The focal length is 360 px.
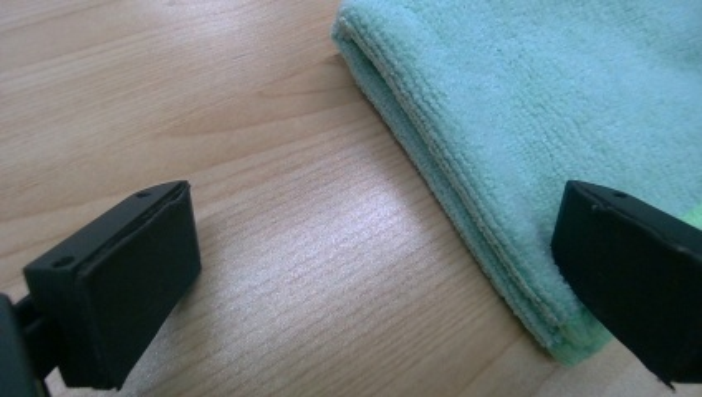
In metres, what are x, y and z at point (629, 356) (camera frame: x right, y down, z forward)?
(0.074, 0.042, 0.094)

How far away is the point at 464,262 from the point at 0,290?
119 millimetres

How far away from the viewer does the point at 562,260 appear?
8.3 cm

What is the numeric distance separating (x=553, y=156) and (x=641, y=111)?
0.036 m

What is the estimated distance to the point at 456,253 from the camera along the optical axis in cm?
10.2

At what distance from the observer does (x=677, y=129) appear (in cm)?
10.6

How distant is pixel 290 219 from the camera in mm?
102

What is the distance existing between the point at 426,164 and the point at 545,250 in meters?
0.037

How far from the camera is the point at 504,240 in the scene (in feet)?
0.282

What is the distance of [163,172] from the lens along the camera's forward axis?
105 millimetres

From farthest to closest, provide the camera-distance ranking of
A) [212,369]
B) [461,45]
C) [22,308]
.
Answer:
[461,45]
[212,369]
[22,308]

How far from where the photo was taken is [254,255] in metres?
0.097

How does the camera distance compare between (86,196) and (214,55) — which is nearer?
(86,196)

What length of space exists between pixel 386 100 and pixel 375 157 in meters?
0.019

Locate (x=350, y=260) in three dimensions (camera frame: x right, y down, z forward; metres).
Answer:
(0.000, 0.017, 0.099)

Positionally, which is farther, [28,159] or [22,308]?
[28,159]

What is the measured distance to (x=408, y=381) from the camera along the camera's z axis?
87mm
